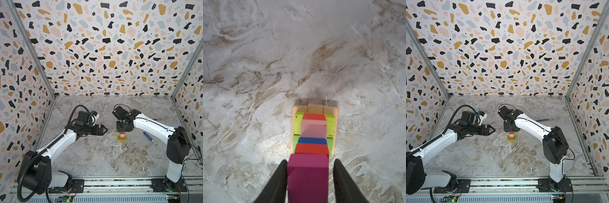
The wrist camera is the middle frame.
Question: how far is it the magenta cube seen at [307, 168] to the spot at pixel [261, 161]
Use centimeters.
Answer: The magenta cube seen at [307, 168] and the spot at pixel [261, 161] sit about 17 centimeters from each other.

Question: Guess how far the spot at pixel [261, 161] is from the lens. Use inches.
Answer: The spot at pixel [261, 161] is at a depth of 9 inches.

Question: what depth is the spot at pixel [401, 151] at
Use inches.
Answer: The depth of the spot at pixel [401, 151] is 8 inches.

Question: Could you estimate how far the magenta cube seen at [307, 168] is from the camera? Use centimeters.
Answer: Relative to the camera, the magenta cube seen at [307, 168] sits at a depth of 8 centimeters.

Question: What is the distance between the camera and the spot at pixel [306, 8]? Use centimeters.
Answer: In this image, the depth of the spot at pixel [306, 8] is roughly 18 centimeters.

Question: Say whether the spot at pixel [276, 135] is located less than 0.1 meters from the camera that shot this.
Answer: no

